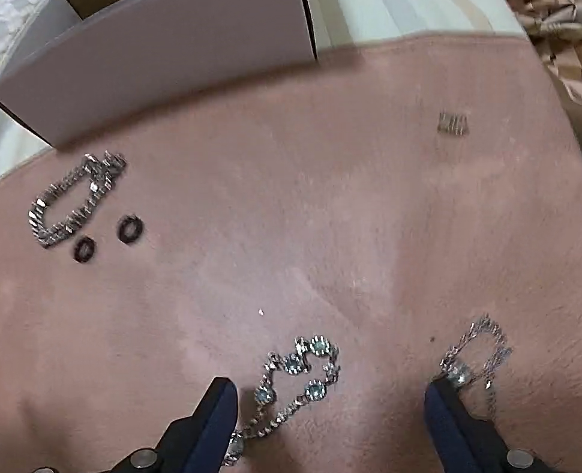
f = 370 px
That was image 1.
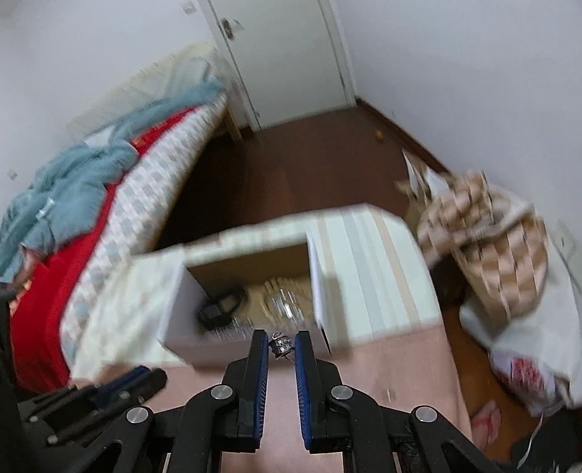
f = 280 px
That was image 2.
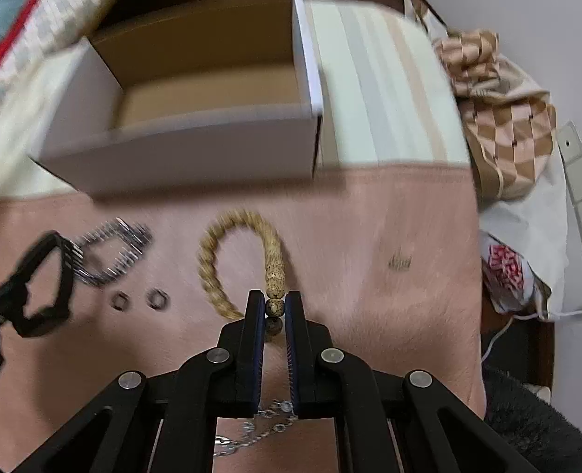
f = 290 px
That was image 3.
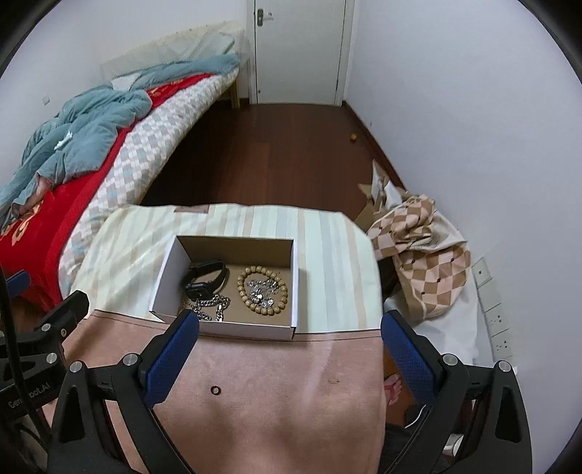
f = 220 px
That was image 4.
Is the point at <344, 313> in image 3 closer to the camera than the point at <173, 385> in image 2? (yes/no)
Yes.
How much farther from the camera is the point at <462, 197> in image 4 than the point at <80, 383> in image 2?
12.9 inches.
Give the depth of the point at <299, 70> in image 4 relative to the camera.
63.0 inches.
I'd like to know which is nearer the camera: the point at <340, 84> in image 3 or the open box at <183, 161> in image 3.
The open box at <183, 161> in image 3.
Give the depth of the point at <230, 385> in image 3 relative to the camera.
2.7 inches.
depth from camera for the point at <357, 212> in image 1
5.6 inches.
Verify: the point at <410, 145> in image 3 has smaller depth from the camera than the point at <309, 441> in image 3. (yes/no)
No.
